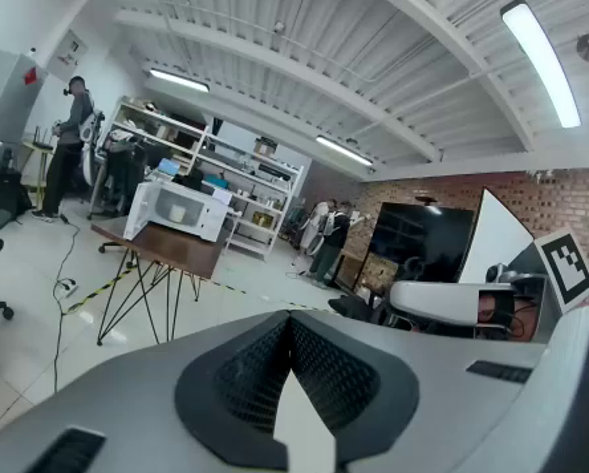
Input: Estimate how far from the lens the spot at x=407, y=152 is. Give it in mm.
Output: 3254 millimeters.
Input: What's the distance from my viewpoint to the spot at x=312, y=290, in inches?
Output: 133.6 inches.
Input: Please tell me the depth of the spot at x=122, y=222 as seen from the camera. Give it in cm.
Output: 83.7 centimeters.
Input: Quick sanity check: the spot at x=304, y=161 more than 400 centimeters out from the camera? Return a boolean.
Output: True
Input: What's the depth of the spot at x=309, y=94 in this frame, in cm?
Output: 266.0 centimeters.
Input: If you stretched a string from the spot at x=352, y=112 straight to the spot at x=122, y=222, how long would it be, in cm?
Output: 322.5 centimeters.
